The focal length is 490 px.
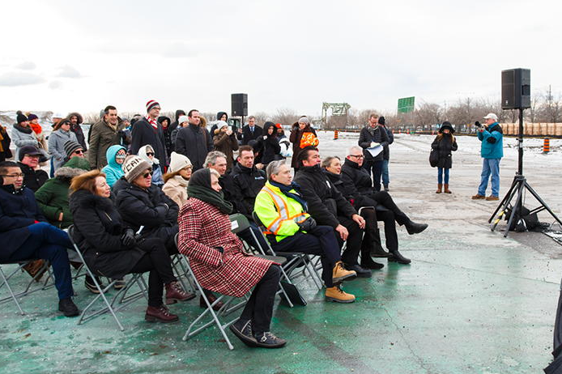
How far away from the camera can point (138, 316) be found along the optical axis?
171 inches

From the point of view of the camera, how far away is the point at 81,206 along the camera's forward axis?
4.18 m

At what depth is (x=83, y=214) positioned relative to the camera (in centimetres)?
416

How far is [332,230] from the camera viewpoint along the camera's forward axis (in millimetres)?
4615

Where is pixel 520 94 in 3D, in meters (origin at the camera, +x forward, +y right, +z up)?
(7.01, 3.63, 1.40)

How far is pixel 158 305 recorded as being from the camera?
4.24 metres

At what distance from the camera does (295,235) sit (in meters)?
4.54

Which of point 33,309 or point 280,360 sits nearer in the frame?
point 280,360

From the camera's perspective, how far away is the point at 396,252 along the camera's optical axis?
560 centimetres

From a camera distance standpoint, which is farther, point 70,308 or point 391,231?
point 391,231

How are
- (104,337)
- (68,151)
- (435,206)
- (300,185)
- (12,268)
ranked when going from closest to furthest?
(104,337) < (300,185) < (12,268) < (68,151) < (435,206)

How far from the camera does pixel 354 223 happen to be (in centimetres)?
515

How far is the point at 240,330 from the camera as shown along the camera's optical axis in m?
3.67

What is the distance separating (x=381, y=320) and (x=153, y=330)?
5.82ft

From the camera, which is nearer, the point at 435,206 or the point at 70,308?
the point at 70,308

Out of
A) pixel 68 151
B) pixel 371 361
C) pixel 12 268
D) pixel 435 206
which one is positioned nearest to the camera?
pixel 371 361

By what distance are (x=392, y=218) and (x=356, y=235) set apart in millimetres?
723

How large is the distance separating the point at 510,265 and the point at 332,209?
214cm

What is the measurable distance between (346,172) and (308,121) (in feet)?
15.0

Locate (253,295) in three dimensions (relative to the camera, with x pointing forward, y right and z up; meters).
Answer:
(3.72, -0.19, -0.79)

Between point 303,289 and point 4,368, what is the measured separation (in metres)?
2.46

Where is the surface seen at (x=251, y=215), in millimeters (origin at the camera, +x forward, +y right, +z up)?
(5807, -322, -325)

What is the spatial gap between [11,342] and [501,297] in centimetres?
395
